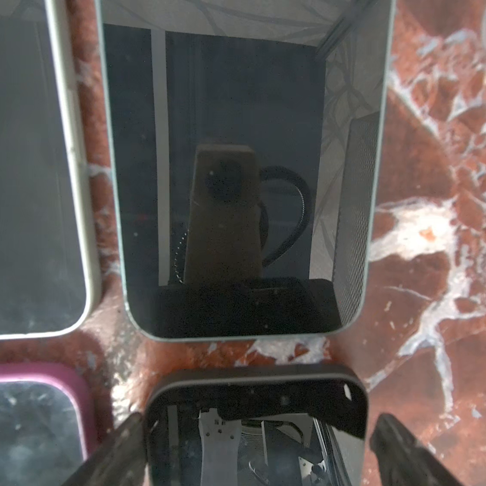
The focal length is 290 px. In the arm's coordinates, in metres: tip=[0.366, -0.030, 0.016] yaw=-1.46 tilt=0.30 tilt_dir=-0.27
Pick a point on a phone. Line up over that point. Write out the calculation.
Phone: pixel (255, 437)
Where the gripper would land: (254, 427)
Gap right in the picture ≈ 0.001 m
Gap up in the picture ≈ -0.004 m
Picture right, in the arm's axes = (cos(yaw), sin(yaw)) = (cos(-1.46), sin(-1.46)) = (0.111, -0.994)
Picture up, in the arm's axes = (-sin(yaw), cos(yaw)) = (0.994, 0.111)
Move = gap right * picture right + gap up * picture up = 0.001 * (0.111, -0.994) + (-0.004) * (0.994, 0.111) = (-0.004, -0.001) m
Target = tip + move = (0.366, -0.030) + (-0.004, -0.001) = (0.362, -0.031) m
Distance to move = sqrt((-0.004)^2 + (-0.001)^2) = 0.004 m
Lined up before moving (within 0.02 m)? 0.004 < 0.02, so yes
